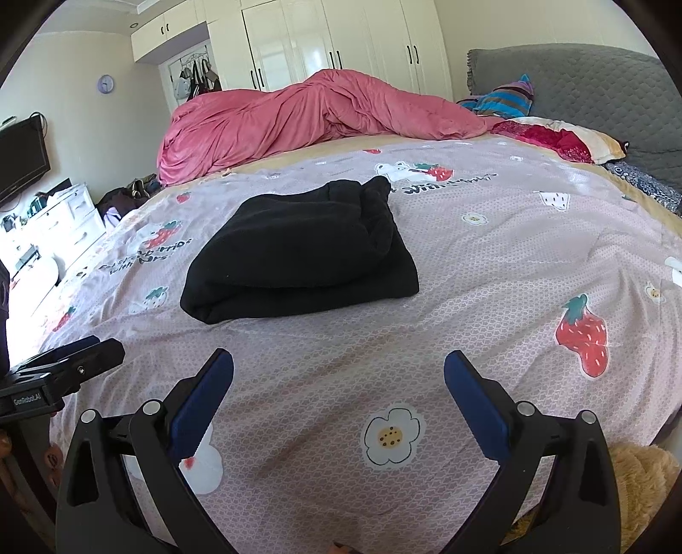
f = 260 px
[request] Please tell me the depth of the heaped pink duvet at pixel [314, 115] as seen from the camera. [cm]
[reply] 105.6 centimetres
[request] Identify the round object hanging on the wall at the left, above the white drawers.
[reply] A wall clock
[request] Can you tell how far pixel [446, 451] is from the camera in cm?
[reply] 10.3 centimetres
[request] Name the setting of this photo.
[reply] It is a bedroom.
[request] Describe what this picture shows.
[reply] A gripper with two dark blue-padded fingers faces a folded black garment or cloth lying on a bed, with a pink duvet heaped behind it and white cupboards along the wall.
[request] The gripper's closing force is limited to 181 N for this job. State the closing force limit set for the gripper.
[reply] The closing force limit is 181 N.
